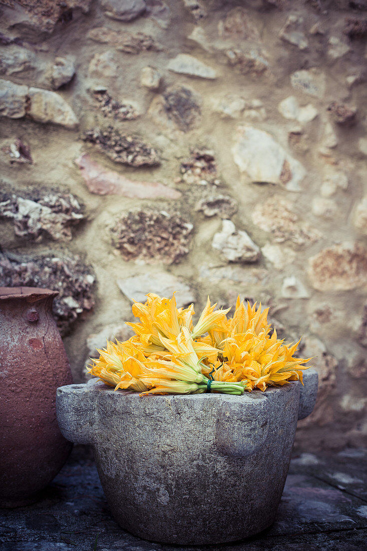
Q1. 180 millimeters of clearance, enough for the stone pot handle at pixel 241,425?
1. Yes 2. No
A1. 1

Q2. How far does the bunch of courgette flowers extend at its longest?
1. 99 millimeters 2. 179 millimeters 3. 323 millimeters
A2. 3

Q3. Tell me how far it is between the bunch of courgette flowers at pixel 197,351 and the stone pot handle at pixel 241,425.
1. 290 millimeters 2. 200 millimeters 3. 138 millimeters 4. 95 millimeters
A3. 3

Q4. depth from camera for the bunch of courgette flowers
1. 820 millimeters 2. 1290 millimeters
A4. 1

